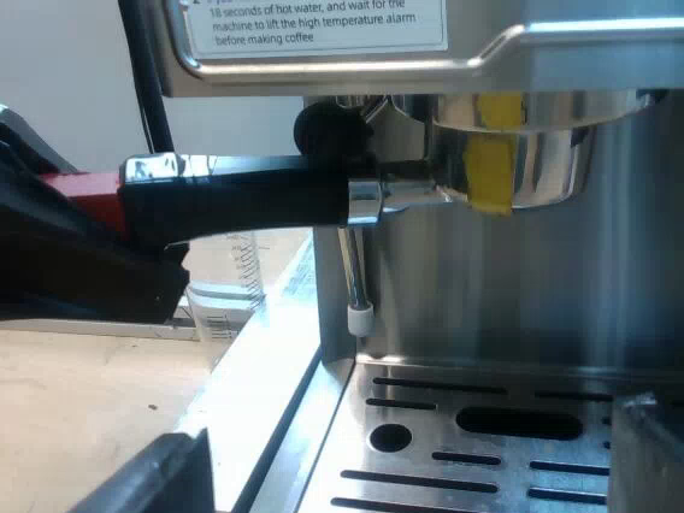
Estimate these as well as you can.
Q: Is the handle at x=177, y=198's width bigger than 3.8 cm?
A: no
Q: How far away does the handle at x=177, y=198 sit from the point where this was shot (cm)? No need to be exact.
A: approx. 24 cm
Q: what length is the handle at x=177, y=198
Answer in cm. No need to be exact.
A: approx. 7 cm
